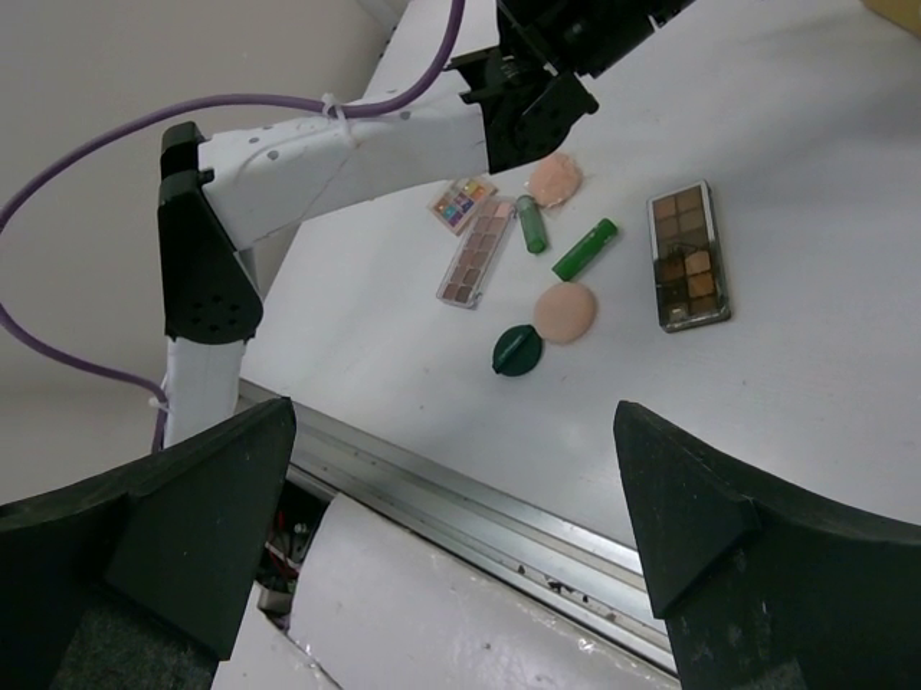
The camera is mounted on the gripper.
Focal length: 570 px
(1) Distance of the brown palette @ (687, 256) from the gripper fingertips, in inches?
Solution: approx. 14.5 in
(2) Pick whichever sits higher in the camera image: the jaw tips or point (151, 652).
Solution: the jaw tips
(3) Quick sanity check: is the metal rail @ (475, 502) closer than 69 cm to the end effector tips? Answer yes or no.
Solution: yes
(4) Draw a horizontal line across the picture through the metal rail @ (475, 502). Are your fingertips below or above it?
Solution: above
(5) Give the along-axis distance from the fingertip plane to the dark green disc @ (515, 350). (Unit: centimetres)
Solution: approx. 24.9 cm
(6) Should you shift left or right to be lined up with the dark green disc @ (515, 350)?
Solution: right
